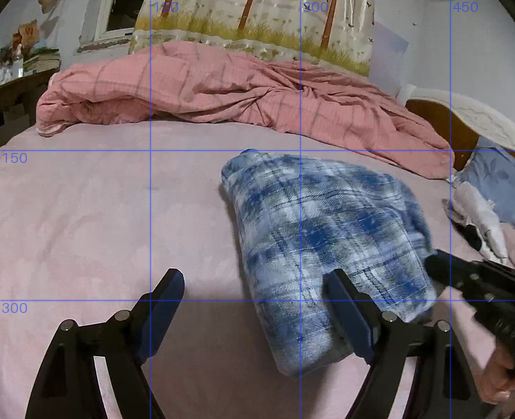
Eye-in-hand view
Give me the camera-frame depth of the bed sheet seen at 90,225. Approx. 176 millimetres
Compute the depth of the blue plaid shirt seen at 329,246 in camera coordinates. Approx. 126 millimetres
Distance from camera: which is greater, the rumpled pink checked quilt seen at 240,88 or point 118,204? The rumpled pink checked quilt seen at 240,88
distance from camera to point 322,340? Approx. 89 millimetres
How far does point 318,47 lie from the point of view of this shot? Approx. 936 millimetres
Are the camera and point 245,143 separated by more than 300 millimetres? Yep
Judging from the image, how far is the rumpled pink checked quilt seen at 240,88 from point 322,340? Approx. 642 millimetres
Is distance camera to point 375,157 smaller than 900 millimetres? Yep
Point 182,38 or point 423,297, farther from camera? Point 182,38
